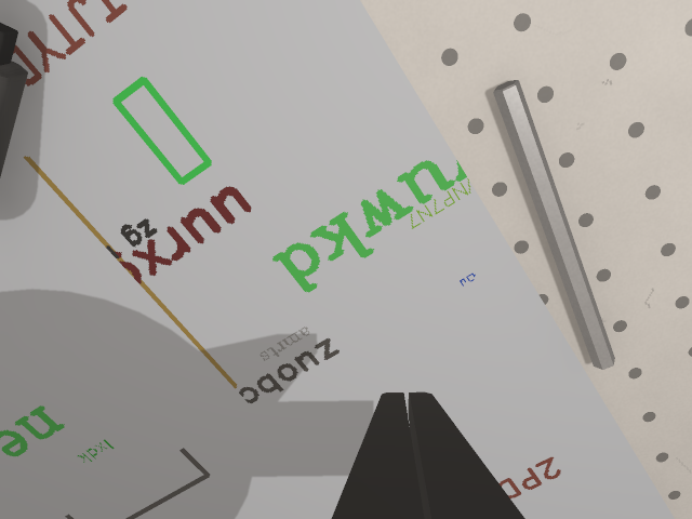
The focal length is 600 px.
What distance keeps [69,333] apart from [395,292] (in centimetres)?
8.2

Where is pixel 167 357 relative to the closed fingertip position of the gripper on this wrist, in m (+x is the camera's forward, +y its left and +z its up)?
(0.042, 0.057, 0.001)

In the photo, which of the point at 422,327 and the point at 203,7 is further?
the point at 422,327

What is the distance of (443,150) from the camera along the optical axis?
13.2cm

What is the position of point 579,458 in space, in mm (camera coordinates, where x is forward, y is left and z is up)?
(169, -66, -56)

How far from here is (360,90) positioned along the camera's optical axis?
12.7cm

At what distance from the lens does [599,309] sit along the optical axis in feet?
0.491

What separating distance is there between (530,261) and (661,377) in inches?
2.04

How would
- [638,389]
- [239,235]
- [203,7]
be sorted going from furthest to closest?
[638,389], [239,235], [203,7]

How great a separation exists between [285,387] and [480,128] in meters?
0.081

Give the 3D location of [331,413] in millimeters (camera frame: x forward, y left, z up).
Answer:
(161, 4, -41)

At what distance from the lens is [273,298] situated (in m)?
0.147

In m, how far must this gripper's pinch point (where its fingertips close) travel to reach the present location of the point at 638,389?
0.084

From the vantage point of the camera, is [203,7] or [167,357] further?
[167,357]

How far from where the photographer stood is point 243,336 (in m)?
0.151

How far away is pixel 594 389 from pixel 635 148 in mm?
65

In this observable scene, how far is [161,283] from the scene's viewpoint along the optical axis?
145mm

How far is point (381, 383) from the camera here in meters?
0.157

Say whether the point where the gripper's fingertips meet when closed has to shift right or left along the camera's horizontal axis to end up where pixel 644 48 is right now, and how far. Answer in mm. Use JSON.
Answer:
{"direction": "right", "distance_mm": 51}

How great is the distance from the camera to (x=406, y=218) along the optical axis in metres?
0.139

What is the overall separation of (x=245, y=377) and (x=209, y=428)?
0.065 feet

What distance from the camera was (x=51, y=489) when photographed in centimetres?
17.1

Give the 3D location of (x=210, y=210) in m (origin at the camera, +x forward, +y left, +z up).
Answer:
(0.137, 0.031, 0.011)

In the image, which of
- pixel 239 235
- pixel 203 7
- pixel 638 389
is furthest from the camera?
pixel 638 389

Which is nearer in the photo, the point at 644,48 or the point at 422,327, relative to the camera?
the point at 644,48

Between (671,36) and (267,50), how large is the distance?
0.083m
